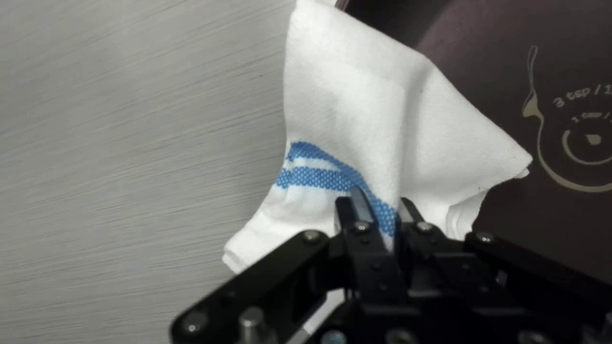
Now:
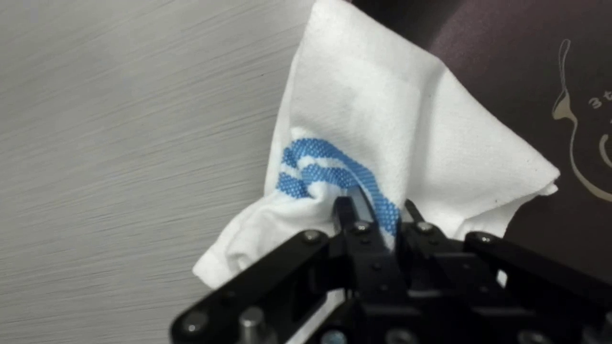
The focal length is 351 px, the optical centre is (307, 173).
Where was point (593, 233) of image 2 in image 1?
[556, 217]
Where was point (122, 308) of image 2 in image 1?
[131, 294]
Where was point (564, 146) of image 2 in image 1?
[532, 140]
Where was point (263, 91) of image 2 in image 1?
[262, 90]
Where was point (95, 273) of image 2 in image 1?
[104, 261]
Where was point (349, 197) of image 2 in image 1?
moved
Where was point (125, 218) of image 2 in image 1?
[132, 210]
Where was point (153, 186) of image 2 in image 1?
[159, 179]
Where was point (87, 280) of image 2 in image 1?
[96, 269]
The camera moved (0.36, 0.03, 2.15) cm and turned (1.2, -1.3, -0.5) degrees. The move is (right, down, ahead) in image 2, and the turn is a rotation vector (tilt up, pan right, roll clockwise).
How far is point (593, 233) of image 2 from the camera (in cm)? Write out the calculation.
Same point in image 1: (556, 217)
Lens distortion: small
With the camera's turn undone = (556, 217) rotated by (-1.2, 1.3, 0.5) degrees = (568, 228)
Parallax in x = 568 - 593 = -25 px
Pixels from centre = 568 - 307 = 261 px
Depth = (focal length * move right - pixels from centre * move ahead) / parallax = (351 * 0.36 - 261 * 2.15) / (-25) = (126.36 - 561.15) / (-25) = -434.79 / (-25) = 17.4 cm
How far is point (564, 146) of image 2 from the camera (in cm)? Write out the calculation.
Same point in image 1: (532, 140)
Lens distortion: small
With the camera's turn undone = (532, 140) rotated by (-1.2, 1.3, 0.5) degrees = (543, 149)
Parallax in x = 543 - 564 = -21 px
Pixels from centre = 543 - 307 = 236 px
Depth = (focal length * move right - pixels from centre * move ahead) / parallax = (351 * 0.36 - 236 * 2.15) / (-21) = (126.36 - 507.4) / (-21) = -381.04 / (-21) = 18.1 cm
